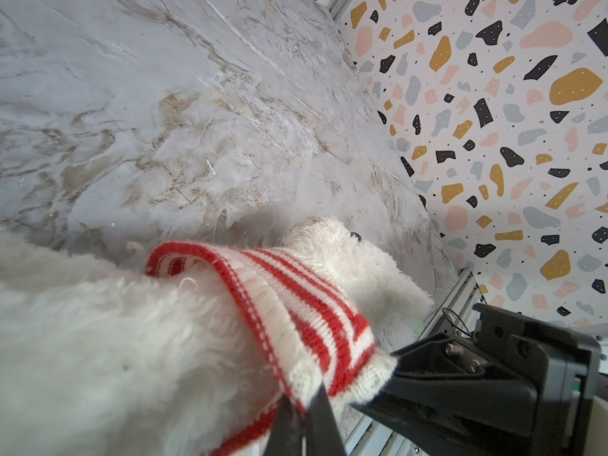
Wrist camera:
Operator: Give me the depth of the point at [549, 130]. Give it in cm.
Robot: 51.8 cm
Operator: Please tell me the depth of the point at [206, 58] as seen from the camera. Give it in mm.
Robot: 340 mm
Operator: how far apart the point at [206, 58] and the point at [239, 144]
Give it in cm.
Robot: 12.0 cm
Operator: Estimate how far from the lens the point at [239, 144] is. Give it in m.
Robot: 0.320 m
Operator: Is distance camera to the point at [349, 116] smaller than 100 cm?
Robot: yes
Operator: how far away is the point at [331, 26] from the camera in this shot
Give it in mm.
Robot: 648 mm
